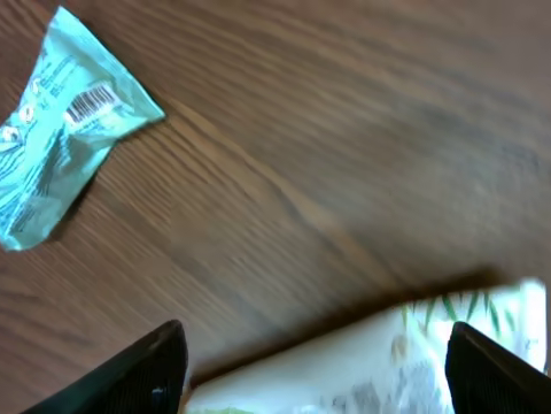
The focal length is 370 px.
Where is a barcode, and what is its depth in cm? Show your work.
Pixel: (94, 102)
Edges: (66, 116), (113, 93)
Size in the image = sqrt((113 - 66)^2 + (116 - 93)^2) = 52 px
Physical size: about 2.8 cm
Depth = focal length * physical size / size in the image = 370 * 2.8 / 52 = 19.9 cm
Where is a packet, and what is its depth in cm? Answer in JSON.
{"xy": [23, 174], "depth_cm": 20.8}
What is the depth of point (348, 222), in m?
0.209
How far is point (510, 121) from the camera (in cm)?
19.2
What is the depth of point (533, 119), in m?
0.190
